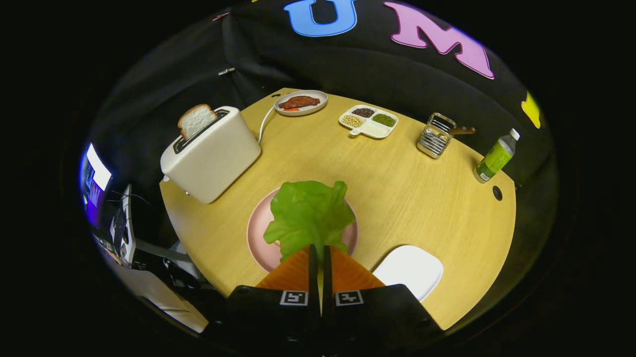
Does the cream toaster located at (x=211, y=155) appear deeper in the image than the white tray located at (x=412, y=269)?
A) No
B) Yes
B)
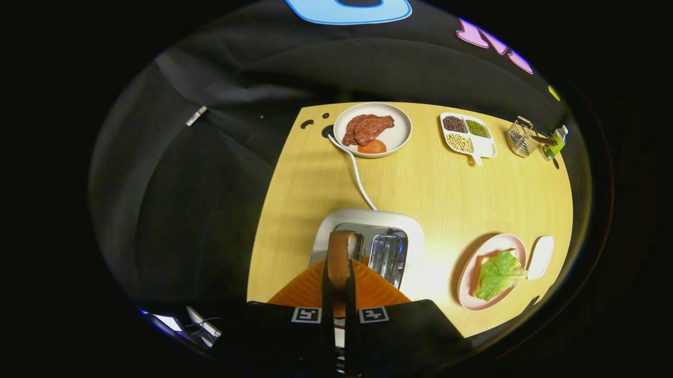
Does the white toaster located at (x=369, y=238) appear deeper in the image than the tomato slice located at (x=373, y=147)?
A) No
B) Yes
A)
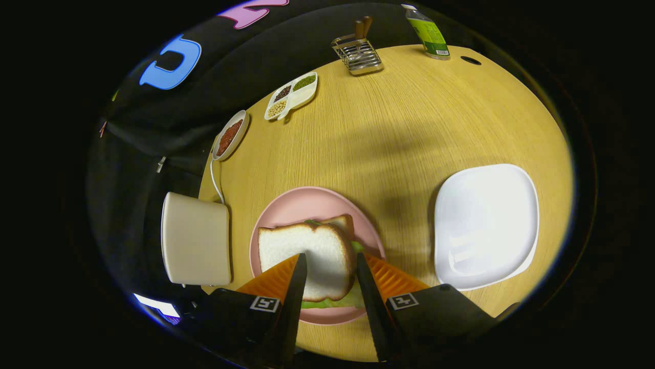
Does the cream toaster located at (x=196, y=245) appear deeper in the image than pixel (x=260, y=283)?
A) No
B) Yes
B)
